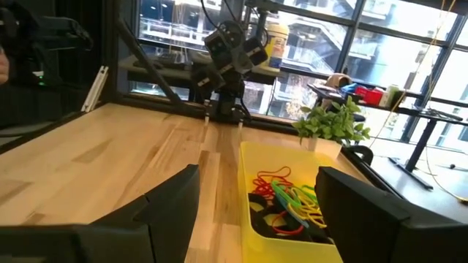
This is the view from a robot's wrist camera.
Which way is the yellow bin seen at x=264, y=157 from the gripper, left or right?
right

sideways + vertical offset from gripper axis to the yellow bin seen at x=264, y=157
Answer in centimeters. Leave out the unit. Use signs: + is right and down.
4.2, 15.9

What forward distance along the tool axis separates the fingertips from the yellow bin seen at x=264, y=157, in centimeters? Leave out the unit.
33.5

